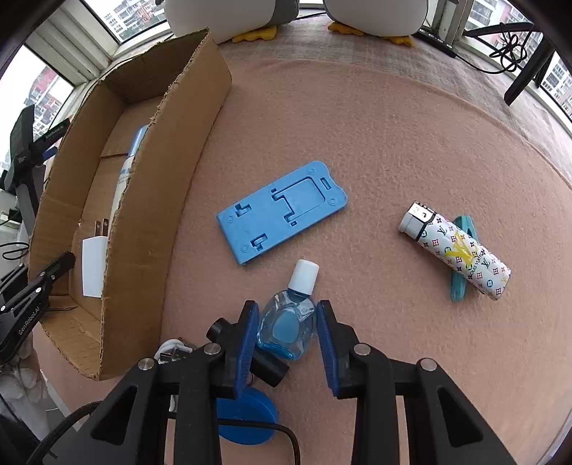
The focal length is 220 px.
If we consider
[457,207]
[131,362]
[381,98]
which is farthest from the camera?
[381,98]

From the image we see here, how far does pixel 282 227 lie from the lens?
0.133 metres

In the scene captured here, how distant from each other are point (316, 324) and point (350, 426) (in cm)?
8.3

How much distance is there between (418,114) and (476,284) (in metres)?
0.139

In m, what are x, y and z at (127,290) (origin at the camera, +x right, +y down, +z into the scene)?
(-0.086, 0.030, 0.096)

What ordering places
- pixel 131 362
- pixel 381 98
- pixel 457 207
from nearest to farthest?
pixel 131 362 < pixel 457 207 < pixel 381 98

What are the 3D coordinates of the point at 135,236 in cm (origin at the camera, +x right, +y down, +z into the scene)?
(-8.0, 0.1, 10.0)

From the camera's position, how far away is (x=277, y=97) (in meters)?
0.165

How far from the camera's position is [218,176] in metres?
0.155

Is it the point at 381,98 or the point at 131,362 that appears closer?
the point at 131,362

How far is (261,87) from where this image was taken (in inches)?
6.72

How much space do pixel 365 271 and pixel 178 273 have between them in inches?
4.93

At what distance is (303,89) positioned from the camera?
0.164 meters

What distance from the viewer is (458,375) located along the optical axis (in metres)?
0.099

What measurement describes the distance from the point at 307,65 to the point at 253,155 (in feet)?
0.380

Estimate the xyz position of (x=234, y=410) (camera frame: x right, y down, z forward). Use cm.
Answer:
(-3.3, 11.0, 10.4)

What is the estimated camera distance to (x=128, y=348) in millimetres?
95

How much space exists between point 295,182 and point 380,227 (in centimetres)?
6.0

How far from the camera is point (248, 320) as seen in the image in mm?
97

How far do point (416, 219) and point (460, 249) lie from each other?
0.110 feet

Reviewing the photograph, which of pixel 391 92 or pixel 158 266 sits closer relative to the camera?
pixel 158 266

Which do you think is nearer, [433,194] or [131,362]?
[131,362]

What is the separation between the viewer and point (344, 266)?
0.129m
